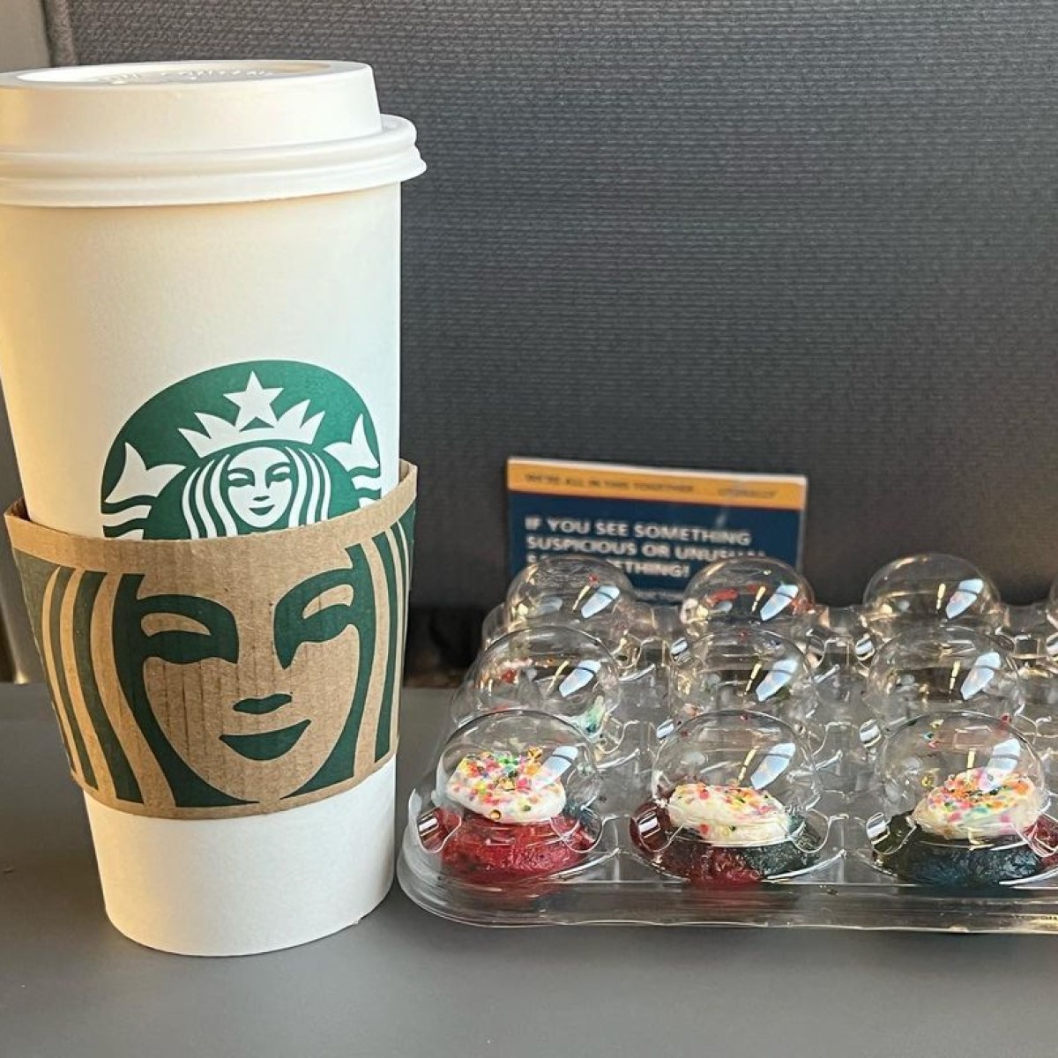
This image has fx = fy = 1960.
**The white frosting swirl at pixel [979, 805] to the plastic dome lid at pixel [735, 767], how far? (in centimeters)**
Straight-line distance, the white frosting swirl at pixel [979, 805] to the plastic dome lid at pixel [735, 767]: 4.9 cm.

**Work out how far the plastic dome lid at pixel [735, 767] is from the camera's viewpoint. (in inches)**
In this image, the depth of the plastic dome lid at pixel [735, 767] is roughly 15.8 in.

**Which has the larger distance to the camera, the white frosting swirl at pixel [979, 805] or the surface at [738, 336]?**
Of the white frosting swirl at pixel [979, 805] and the surface at [738, 336], the one with the larger depth is the surface at [738, 336].

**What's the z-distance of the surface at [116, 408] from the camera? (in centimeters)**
From the viewpoint of this photo, the surface at [116, 408] is 35.1 cm away.

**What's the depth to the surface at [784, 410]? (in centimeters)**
The surface at [784, 410] appears at a camera distance of 49.4 cm.

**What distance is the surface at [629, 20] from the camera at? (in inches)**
The depth of the surface at [629, 20] is 18.0 in.

